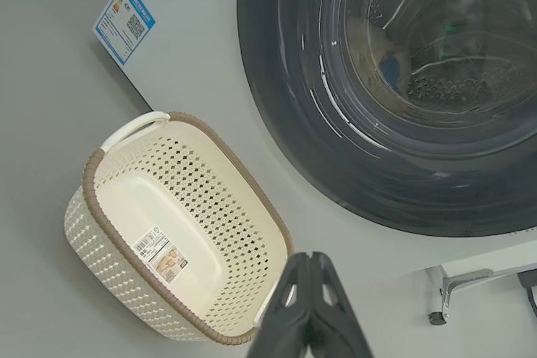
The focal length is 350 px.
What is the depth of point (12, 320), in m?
0.382
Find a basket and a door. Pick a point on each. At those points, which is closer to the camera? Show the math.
Basket: pixel (121, 270), depth ≈ 38.5 cm
Door: pixel (294, 126), depth ≈ 46.6 cm
Depths: 38.5 < 46.6
Closer to the camera: basket
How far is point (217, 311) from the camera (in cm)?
54.1
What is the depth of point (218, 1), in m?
0.455
